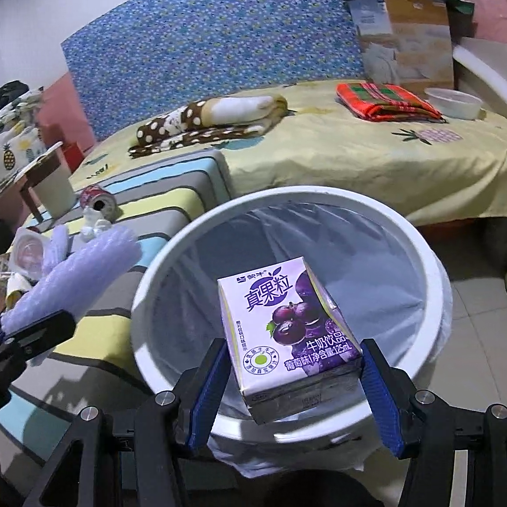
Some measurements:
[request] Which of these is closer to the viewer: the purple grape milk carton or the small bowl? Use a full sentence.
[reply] The purple grape milk carton and the small bowl differ in depth, and the closer of them is the purple grape milk carton.
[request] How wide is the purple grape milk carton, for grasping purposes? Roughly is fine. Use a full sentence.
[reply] Edge to edge, the purple grape milk carton spans 5cm.
